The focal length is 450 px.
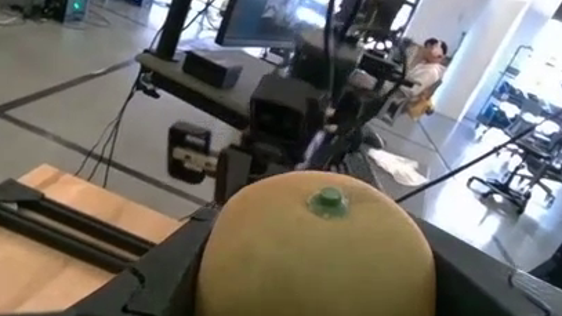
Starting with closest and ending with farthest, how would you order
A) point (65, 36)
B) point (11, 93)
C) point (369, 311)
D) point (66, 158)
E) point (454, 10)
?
point (369, 311) < point (66, 158) < point (11, 93) < point (65, 36) < point (454, 10)

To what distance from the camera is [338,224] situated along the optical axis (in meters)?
0.080

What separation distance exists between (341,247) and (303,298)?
0.011 meters

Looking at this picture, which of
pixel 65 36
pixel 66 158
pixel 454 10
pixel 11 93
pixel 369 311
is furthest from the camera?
pixel 454 10

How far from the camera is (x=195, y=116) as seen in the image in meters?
3.621

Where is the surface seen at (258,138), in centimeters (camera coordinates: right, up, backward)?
(-2.0, 1.7, -38.7)

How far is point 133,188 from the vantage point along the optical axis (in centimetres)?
240.3

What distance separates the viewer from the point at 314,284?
0.240ft

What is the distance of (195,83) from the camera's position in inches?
41.06

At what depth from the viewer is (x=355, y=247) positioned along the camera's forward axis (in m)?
0.077

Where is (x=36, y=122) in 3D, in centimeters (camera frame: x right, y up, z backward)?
(-145.9, 21.3, -259.7)

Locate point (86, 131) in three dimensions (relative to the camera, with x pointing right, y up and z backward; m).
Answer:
(-1.216, 0.163, -2.734)

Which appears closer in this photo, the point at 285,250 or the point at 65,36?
the point at 285,250

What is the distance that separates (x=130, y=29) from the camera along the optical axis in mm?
5147

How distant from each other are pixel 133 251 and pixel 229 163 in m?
0.348

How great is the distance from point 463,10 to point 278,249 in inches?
214.62

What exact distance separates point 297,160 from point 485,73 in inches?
202.16

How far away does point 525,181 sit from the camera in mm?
4718

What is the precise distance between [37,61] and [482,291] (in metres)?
3.917

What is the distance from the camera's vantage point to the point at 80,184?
0.742m

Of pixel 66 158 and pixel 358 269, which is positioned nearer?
pixel 358 269

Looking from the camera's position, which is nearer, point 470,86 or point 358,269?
point 358,269
